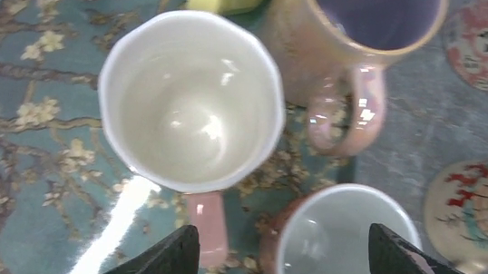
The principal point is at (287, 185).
Query: How far is the tall cream mug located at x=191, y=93 from the fingertips along the camera's axes (x right, y up, z backward)? Express x, y, z in inches as the signed offset from the fingertips to it.
Result: (-1.8, 2.6, -1.9)
